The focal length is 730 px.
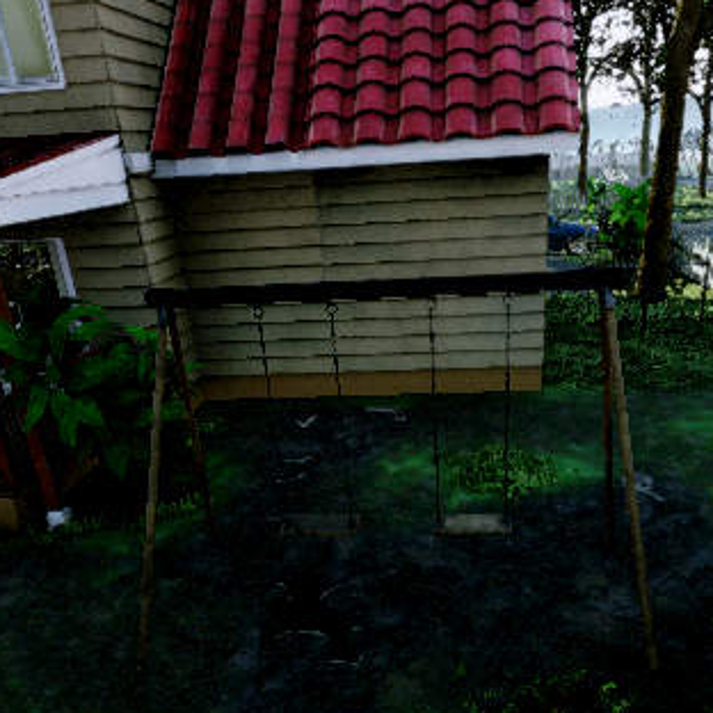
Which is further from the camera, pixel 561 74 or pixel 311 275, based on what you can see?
pixel 311 275

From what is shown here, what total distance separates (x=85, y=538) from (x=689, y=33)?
12.7 metres

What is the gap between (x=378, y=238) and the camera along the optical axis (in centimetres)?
1026

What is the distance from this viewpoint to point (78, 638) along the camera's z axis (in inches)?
215

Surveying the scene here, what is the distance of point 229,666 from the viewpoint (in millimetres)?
4975

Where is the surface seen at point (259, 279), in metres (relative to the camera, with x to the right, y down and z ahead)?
(-1.33, -0.96, 10.65)

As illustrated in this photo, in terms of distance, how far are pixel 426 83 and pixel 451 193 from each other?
1282mm

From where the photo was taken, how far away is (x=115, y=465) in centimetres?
689

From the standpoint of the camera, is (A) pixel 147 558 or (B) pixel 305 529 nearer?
(A) pixel 147 558

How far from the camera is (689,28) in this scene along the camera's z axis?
1346 cm

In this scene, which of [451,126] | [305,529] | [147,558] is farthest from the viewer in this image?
[451,126]

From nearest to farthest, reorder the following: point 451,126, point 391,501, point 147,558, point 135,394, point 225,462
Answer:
point 147,558, point 135,394, point 391,501, point 225,462, point 451,126

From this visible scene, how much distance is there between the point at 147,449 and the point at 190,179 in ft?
15.3

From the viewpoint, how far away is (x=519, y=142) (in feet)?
30.4

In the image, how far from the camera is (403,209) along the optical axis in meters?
10.1

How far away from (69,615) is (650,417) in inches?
272

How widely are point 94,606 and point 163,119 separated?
6.45 metres

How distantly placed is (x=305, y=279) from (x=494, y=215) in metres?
2.68

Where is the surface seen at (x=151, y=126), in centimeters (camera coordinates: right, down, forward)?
(-256, -277, 1020)

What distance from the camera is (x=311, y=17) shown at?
10.9 metres

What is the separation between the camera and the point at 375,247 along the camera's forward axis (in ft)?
33.8

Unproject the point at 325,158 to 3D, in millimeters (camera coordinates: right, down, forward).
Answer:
(-352, -2303, 9646)

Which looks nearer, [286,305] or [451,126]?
[451,126]
